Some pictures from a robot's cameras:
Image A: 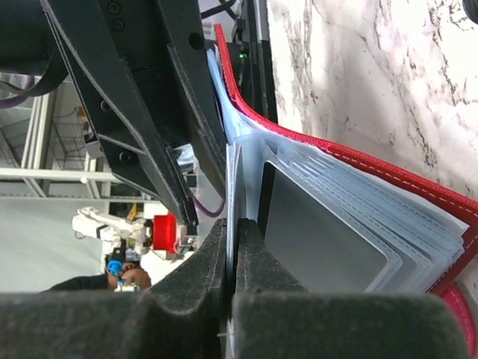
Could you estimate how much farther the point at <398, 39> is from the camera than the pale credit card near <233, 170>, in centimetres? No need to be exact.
Close to 5 cm.
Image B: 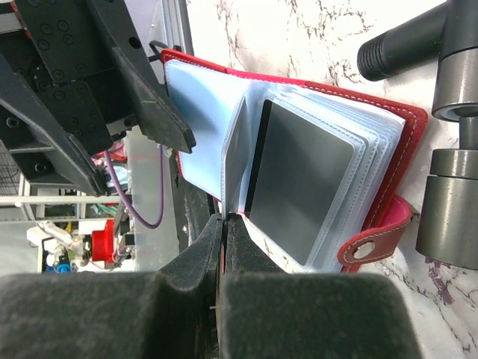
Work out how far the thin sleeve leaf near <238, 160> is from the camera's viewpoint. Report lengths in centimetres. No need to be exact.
Somewhere near 14 cm.
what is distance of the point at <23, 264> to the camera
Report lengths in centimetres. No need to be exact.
213 cm from the camera.
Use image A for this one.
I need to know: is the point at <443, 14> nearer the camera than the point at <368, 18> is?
Yes.
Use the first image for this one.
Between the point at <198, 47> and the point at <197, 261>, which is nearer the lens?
The point at <197, 261>.
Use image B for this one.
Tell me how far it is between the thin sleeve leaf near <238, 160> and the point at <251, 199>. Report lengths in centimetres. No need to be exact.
Roughly 3 cm in a straight line.
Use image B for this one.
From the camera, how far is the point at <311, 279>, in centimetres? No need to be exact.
It's roughly 3 cm from the lens.
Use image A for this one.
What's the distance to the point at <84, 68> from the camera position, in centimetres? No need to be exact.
Depth: 16 cm.
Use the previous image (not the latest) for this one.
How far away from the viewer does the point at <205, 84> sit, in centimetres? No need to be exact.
I'd estimate 17 cm.
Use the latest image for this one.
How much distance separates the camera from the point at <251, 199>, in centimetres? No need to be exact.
Somewhere near 16 cm.
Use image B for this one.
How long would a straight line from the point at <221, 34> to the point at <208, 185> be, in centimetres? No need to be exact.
I'd say 21 cm.
